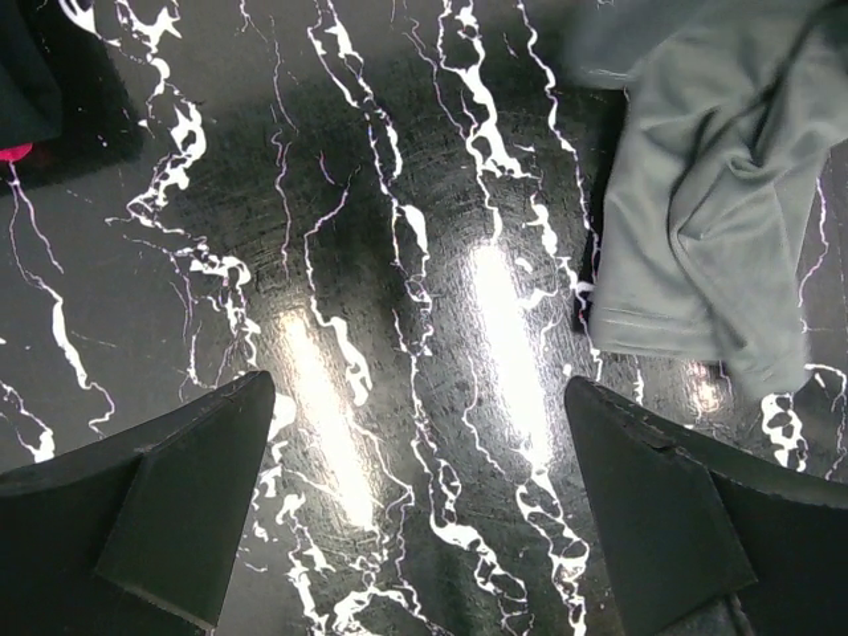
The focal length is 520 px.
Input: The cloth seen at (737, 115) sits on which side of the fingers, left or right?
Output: Right.
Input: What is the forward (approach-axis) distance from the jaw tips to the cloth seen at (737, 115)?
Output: Roughly 18.4 cm.
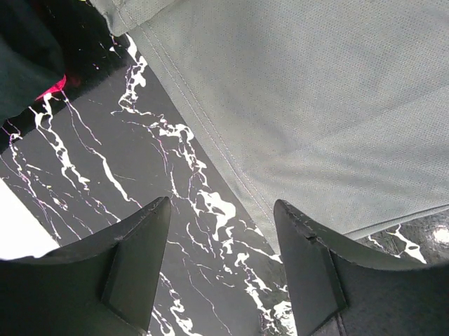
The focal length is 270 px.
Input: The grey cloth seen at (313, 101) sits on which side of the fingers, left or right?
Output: Right.
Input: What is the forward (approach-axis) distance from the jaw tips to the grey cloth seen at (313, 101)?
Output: Roughly 8.0 cm.
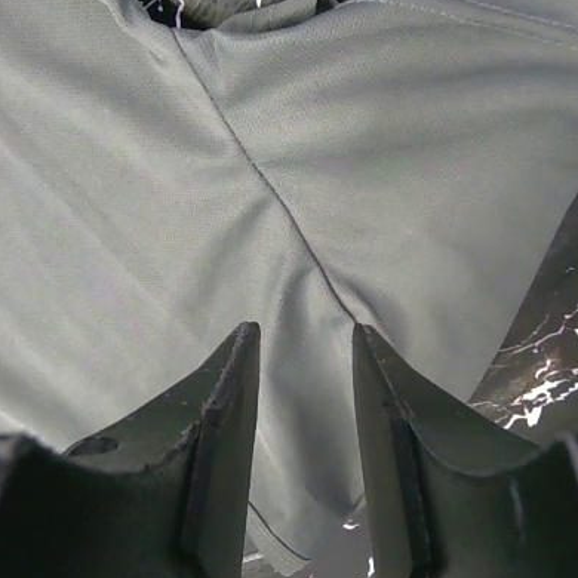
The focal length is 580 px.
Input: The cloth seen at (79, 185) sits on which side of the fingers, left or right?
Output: Left.
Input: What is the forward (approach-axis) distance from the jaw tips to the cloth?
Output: Roughly 8.9 cm.
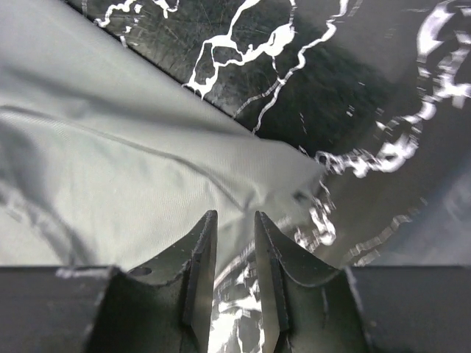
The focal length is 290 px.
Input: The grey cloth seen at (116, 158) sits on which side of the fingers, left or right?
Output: Left.
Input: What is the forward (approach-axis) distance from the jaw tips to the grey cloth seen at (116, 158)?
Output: Roughly 6.6 cm.
